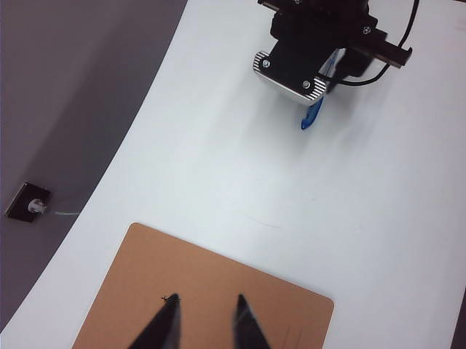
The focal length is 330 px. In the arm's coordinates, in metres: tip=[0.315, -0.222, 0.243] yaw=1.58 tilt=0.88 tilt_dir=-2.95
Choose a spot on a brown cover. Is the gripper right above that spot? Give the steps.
Brown cover: at (156, 265)
Going straight down, the gripper lands at: (284, 303)
Error right in the picture ≈ -0.149 m
Error up in the picture ≈ 0.037 m
Picture right, in the arm's axes = (cos(yaw), sin(yaw)) = (cos(1.58), sin(1.58)) = (-0.009, 1.000)
Picture up, in the arm's axes = (-sin(yaw), cos(yaw)) = (-1.000, -0.009)
Move = error right × picture right + error up × picture up = -0.149 × (-0.009, 1.000) + 0.037 × (-1.000, -0.009) = (-0.036, -0.149) m
Target = tip + move = (0.315, -0.222) + (-0.036, -0.149) = (0.279, -0.371) m
Distance to move = √((-0.036)² + (-0.149)²) = 0.153 m
Lined up (within 0.02 m)? 0.153 ≥ 0.02, so no
